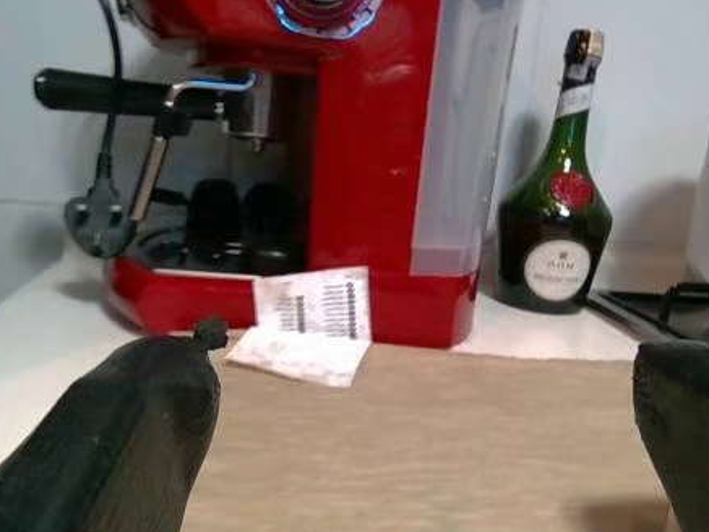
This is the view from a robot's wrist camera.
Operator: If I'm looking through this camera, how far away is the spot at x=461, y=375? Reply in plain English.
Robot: It's about 405 mm away.
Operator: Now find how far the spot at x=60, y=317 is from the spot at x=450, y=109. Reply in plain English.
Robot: The distance is about 294 mm.
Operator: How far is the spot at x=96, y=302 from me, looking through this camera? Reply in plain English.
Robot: Maybe 489 mm.
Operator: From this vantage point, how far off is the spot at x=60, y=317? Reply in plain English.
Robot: About 452 mm from the camera.
